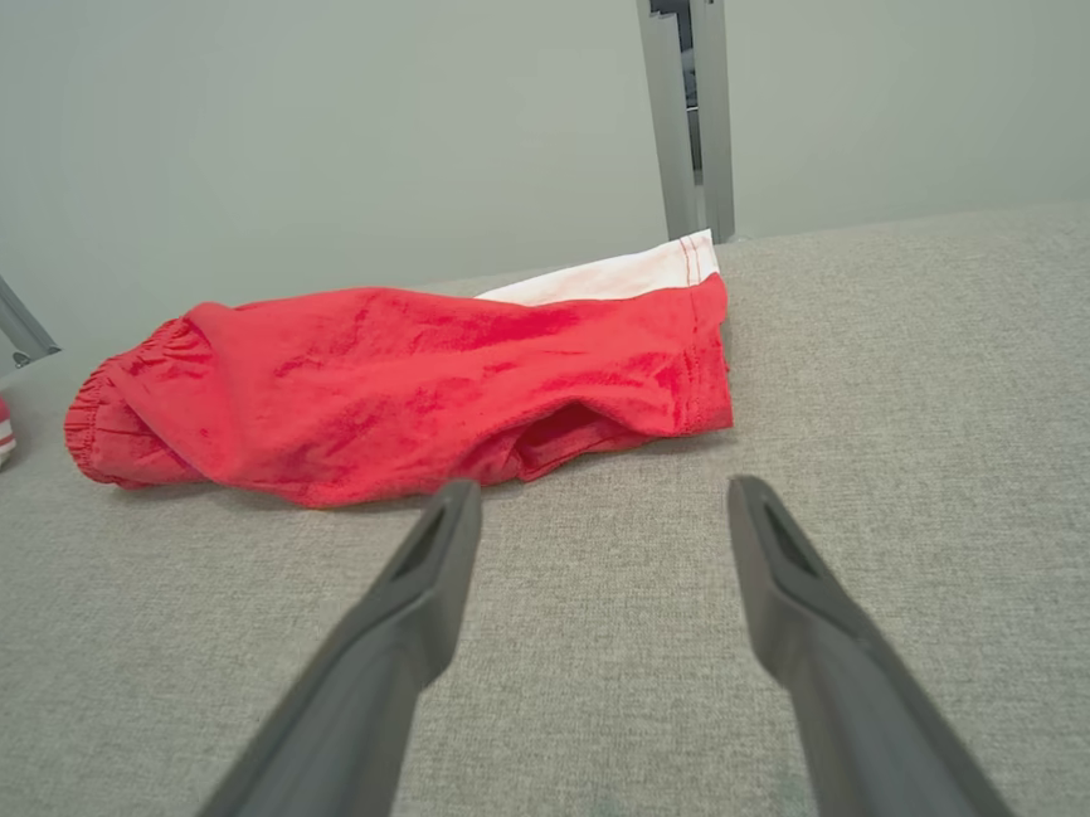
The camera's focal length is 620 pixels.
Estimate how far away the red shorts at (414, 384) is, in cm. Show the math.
Physical size ≈ 30.5 cm
Edge pixels: (66, 435), (721, 341)
Size in pixels = √((721 - 66)² + (435 - 341)²) = 662 px
Distance from the camera = focal length × physical size / size in pixels = 620 × 30.5 / 662 = 28.6 cm
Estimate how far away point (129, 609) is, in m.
0.248
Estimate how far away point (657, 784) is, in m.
0.162
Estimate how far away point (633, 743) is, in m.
0.170
